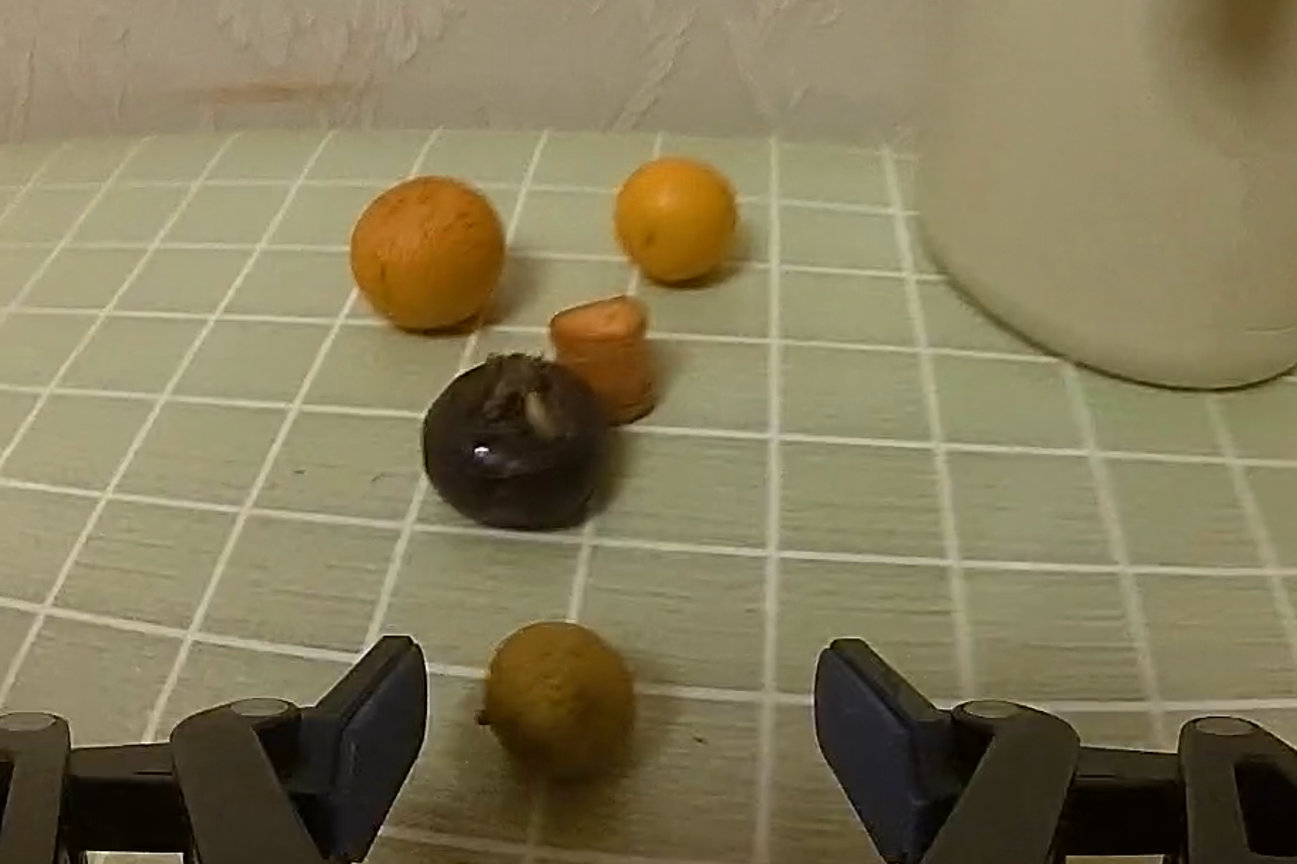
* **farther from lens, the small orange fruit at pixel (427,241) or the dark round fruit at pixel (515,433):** The small orange fruit
